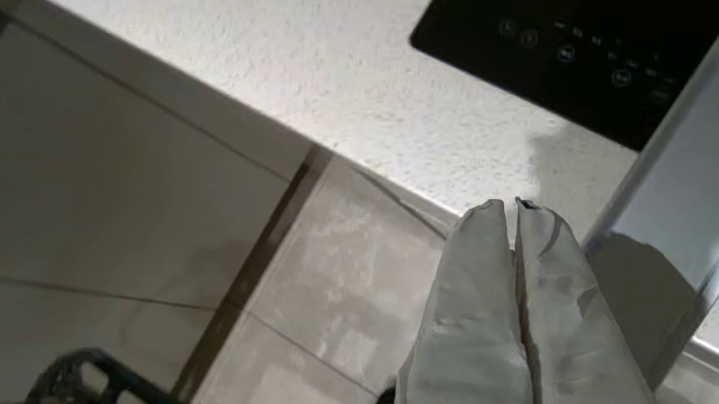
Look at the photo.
> Need the closer of the spot at x=593, y=185 and the spot at x=358, y=73 to the camera.
the spot at x=593, y=185
> How far away does the spot at x=151, y=27 sit from the point where this was shot?
around 24.4 in
> Let me know the depth of the spot at x=378, y=100.
around 20.0 in
> From where the camera stands, is the spot at x=706, y=0 or the spot at x=387, y=78 closer?
the spot at x=706, y=0
> From the camera's point of view, is the spot at x=397, y=72 more than 44 in away?
no
> How far is the spot at x=378, y=100 away from the spot at x=387, y=78?
around 0.7 in
